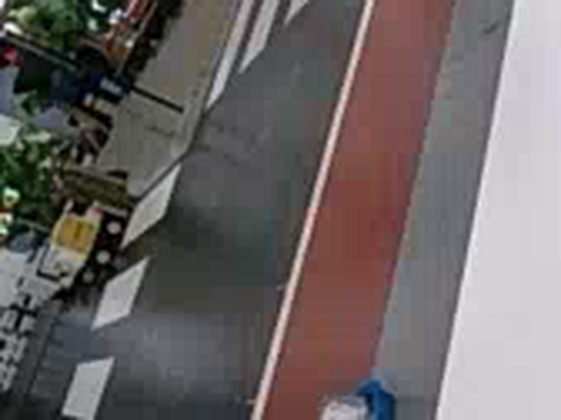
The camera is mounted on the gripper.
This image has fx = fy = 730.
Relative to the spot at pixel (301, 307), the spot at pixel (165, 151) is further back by fifteen feet.
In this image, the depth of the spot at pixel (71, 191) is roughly twenty-nine feet.
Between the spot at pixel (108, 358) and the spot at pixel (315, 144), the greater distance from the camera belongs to the spot at pixel (108, 358).
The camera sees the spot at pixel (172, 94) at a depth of twenty-eight feet.
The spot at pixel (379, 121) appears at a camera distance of ten feet.
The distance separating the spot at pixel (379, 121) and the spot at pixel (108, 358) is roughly fourteen feet.
